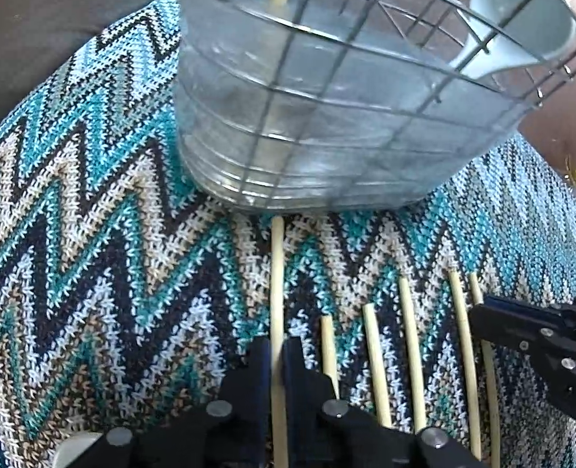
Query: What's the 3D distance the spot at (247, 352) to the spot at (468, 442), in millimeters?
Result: Approx. 130 mm
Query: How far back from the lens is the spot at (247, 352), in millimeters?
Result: Approx. 118 mm
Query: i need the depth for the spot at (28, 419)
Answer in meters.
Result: Approx. 0.079 m
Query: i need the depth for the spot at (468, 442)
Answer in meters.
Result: Approx. 0.125 m
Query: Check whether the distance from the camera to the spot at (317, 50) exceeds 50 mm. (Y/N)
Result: Y
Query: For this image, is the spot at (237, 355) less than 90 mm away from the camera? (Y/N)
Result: N
